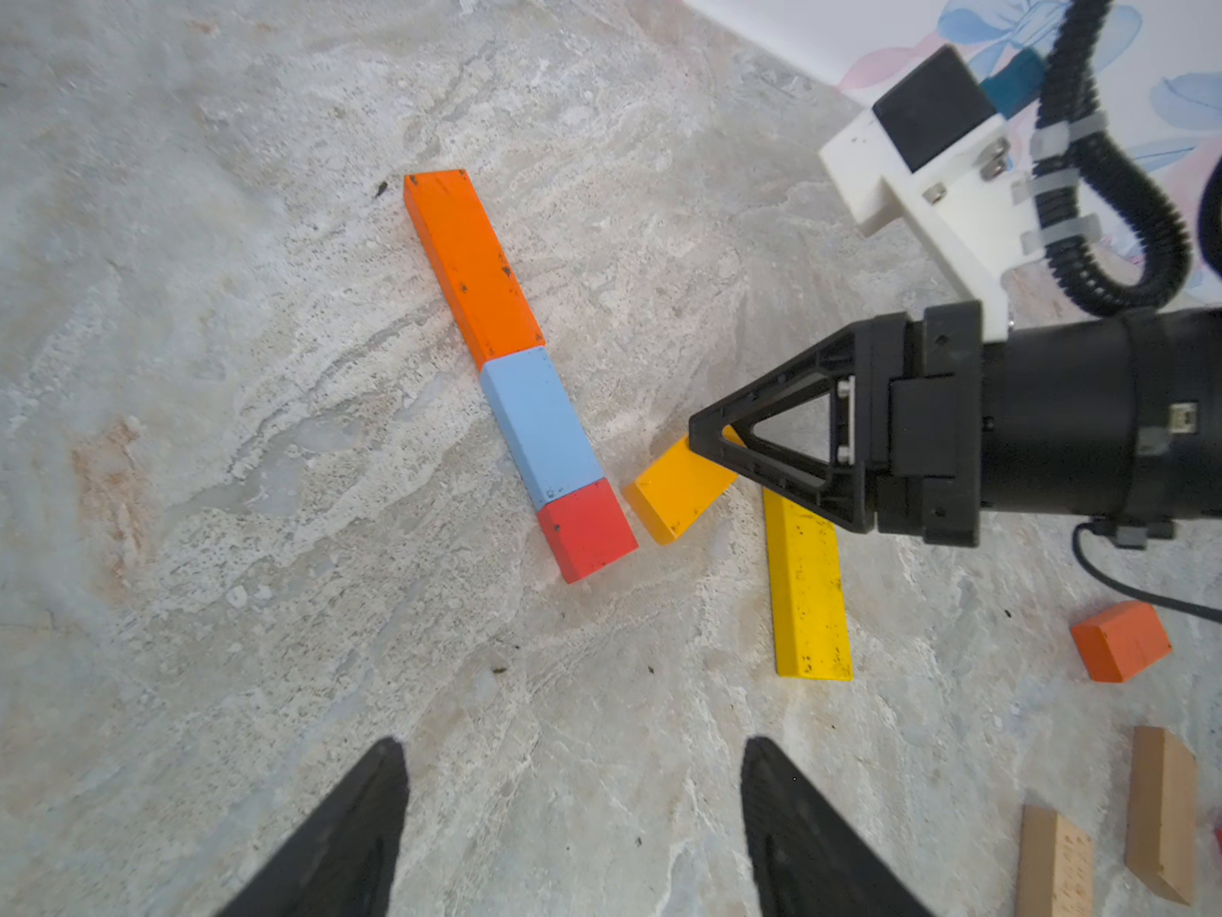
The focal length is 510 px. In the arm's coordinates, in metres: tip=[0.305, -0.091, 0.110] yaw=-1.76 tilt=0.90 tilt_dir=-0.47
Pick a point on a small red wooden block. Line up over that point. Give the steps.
Small red wooden block: pixel (585, 526)
Going straight down, the gripper lands at: (484, 723)
Error right in the image ≈ 0.032 m
Error up in the image ≈ 0.066 m
Image right, in the arm's axes = (cos(yaw), sin(yaw)) = (cos(-1.76), sin(-1.76)) = (-0.188, -0.982)
Image up, in the arm's axes = (-sin(yaw), cos(yaw)) = (0.982, -0.188)
Move = error right × image right + error up × image up = 0.032 × (-0.188, -0.982) + 0.066 × (0.982, -0.188) = (0.059, -0.044) m
Goal = tip + move = (0.305, -0.091) + (0.059, -0.044) = (0.364, -0.135) m
Length of the move = √(0.059² + (-0.044)²) = 0.074 m
Lined up before the move (within 0.02 m)? 0.074 ≥ 0.02, so no
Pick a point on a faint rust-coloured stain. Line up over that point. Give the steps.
Faint rust-coloured stain: pixel (117, 513)
Going straight down, the gripper lands at: (484, 723)
Error right in the image ≈ -0.122 m
Error up in the image ≈ 0.060 m
Image right, in the arm's axes = (cos(yaw), sin(yaw)) = (cos(-1.76), sin(-1.76)) = (-0.188, -0.982)
Image up, in the arm's axes = (-sin(yaw), cos(yaw)) = (0.982, -0.188)
Move = error right × image right + error up × image up = -0.122 × (-0.188, -0.982) + 0.060 × (0.982, -0.188) = (0.082, 0.109) m
Goal = tip + move = (0.305, -0.091) + (0.082, 0.109) = (0.387, 0.018) m
Length of the move = √(0.082² + 0.109²) = 0.136 m
Lined up before the move (within 0.02 m)? 0.136 ≥ 0.02, so no
